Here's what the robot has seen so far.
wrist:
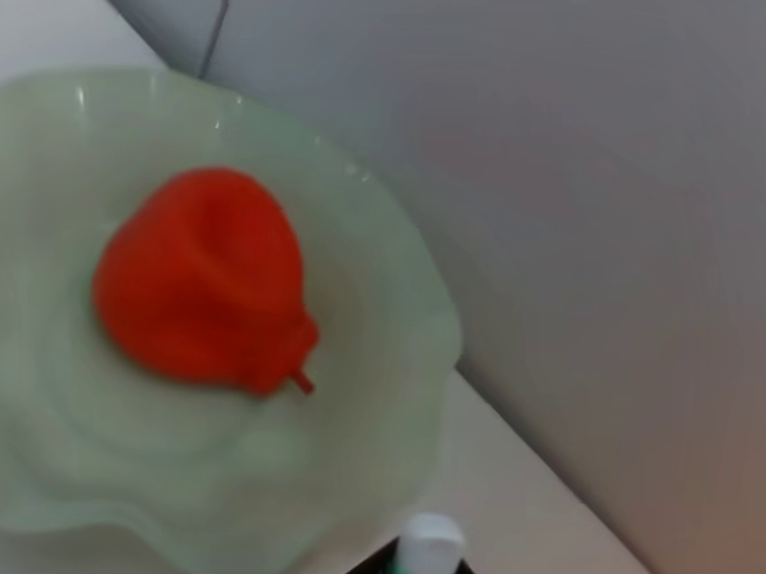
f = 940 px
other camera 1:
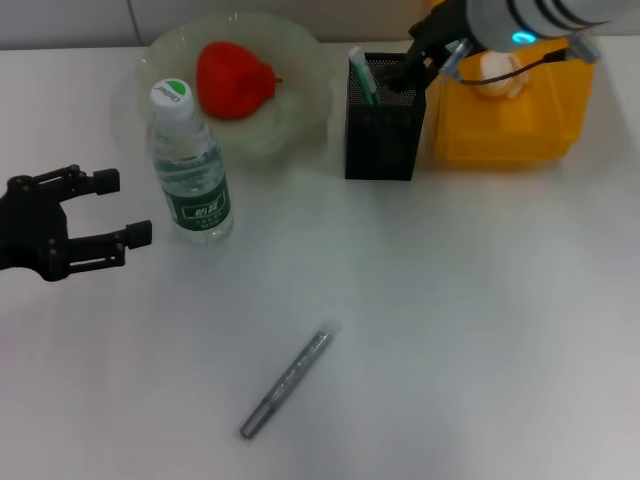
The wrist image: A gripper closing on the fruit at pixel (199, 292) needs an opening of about 8 centimetres.
